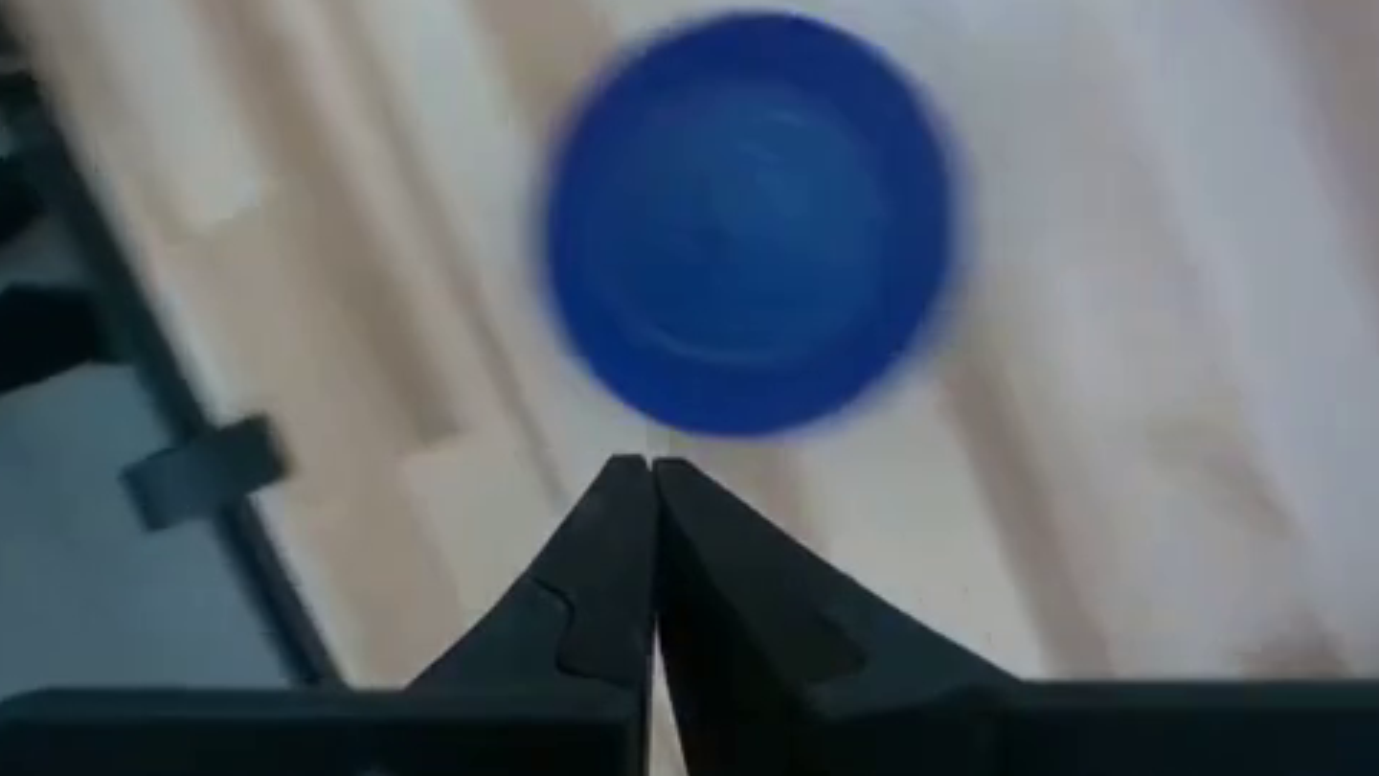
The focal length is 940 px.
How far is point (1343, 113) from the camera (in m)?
0.28
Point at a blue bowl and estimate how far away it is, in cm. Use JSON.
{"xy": [748, 219], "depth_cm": 29.4}
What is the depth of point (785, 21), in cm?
28.1
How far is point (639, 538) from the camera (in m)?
0.08
